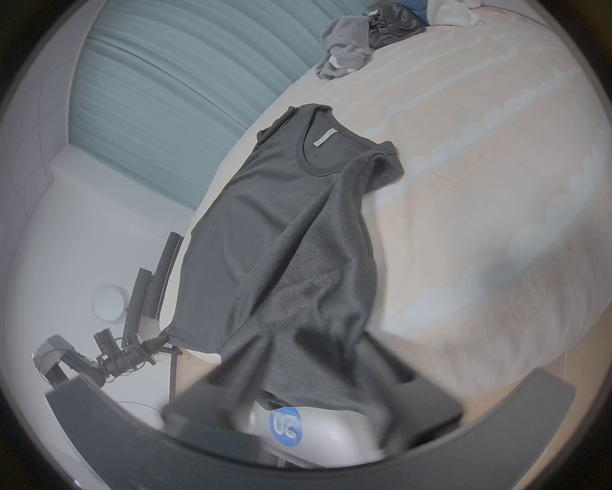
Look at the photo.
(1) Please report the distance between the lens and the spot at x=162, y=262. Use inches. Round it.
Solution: 67 in
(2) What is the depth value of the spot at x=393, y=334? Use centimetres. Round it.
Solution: 7 cm
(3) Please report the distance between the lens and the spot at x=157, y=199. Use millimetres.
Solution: 1863 mm
